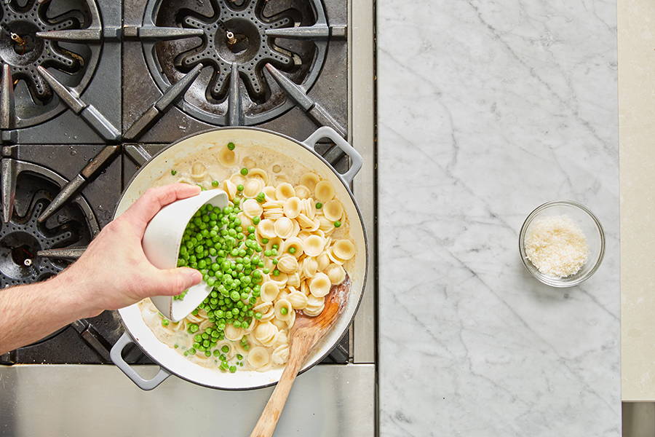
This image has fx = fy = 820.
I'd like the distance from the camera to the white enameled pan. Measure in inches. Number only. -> 39.3
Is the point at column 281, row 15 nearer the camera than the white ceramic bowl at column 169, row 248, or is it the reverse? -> white ceramic bowl at column 169, row 248
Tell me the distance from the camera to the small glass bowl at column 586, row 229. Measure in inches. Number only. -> 39.3
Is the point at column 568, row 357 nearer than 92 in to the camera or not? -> Yep.
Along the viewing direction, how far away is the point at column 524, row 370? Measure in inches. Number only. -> 39.9
